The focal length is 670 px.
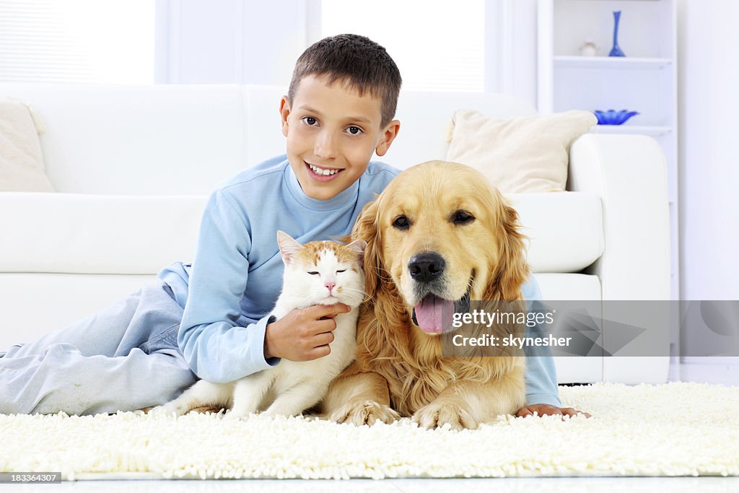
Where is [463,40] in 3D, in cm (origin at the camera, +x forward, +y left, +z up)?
(490, -69, 150)

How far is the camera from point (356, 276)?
50.3 inches

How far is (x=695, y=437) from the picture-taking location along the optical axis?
1.03m

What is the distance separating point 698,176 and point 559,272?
105 inches

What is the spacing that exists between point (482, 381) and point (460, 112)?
1972 mm

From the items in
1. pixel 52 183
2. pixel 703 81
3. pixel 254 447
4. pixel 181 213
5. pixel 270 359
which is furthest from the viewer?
pixel 703 81

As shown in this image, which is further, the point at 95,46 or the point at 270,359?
the point at 95,46

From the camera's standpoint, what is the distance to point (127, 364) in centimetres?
134

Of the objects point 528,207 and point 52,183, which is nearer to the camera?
point 528,207

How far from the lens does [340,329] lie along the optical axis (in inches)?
51.1

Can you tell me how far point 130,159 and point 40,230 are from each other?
3.03 feet

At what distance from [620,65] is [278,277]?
4.07 metres

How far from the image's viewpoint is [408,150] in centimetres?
300

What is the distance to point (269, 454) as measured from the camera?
2.85ft

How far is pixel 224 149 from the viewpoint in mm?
2963

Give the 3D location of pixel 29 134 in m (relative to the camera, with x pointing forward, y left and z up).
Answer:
(2.74, 1.39, 0.46)

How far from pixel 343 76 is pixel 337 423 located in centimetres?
68

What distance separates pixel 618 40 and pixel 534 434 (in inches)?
178

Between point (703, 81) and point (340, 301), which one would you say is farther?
point (703, 81)

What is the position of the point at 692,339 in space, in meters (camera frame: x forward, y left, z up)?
(3.36, -1.62, -0.47)

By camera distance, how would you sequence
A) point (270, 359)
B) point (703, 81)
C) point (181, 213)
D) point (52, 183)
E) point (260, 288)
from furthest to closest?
point (703, 81), point (52, 183), point (181, 213), point (260, 288), point (270, 359)

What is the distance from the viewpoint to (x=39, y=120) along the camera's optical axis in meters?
2.84

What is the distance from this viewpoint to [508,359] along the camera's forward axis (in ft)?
4.17
